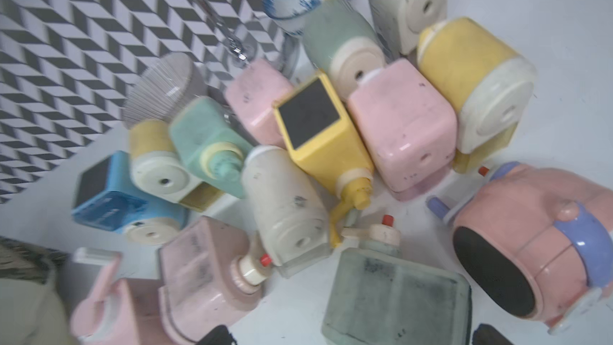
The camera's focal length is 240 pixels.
distance from camera to the grey-green sharpener at (395, 313): 5.4 inches.
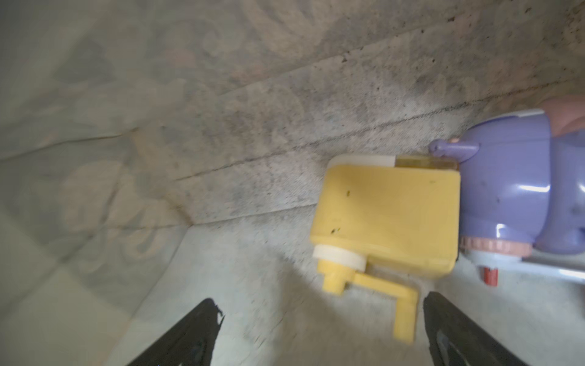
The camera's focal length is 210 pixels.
distance from camera to the bag at (253, 110): 7.6 inches.
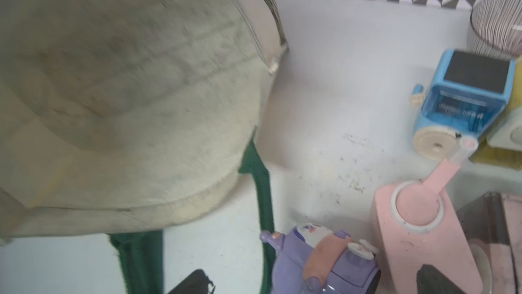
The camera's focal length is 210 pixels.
distance from camera to the lilac sharpener at (322, 276): 5.1 inches.
